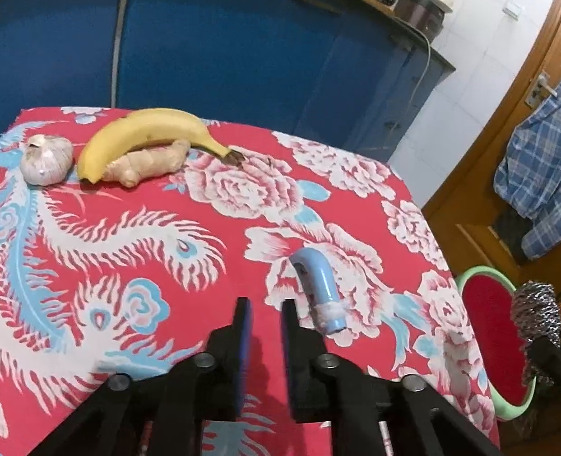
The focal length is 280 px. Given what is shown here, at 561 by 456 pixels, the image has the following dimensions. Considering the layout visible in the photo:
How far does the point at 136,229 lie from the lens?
0.192m

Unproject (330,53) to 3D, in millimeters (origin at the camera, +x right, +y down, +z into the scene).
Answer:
(125, -424, 573)

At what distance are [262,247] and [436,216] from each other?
1255 millimetres

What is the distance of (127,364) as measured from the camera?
0.130m

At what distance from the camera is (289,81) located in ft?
1.919

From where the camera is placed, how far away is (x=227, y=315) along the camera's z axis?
175 millimetres

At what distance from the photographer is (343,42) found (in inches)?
22.22

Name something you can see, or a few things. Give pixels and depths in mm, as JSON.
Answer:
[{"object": "worktop", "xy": [94, 241], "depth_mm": 172}, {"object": "garlic bulb", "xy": [46, 159], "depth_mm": 165}, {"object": "banana", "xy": [149, 134], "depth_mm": 241}]

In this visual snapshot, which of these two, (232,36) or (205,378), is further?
(232,36)

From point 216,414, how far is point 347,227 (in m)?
0.235

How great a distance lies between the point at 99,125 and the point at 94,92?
163 mm

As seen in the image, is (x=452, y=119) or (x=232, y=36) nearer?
(x=232, y=36)

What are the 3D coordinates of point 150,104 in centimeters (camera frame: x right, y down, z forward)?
(-23.4, -22.5, 43.1)

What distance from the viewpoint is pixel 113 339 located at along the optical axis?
136mm

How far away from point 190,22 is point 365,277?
0.456 m

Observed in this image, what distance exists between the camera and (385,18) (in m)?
0.547

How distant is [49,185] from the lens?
183 millimetres

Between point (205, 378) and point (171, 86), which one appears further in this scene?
point (171, 86)
